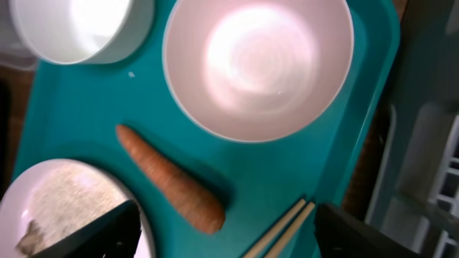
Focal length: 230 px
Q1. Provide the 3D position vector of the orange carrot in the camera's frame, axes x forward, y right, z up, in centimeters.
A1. [18.4, -2.5, -5.9]

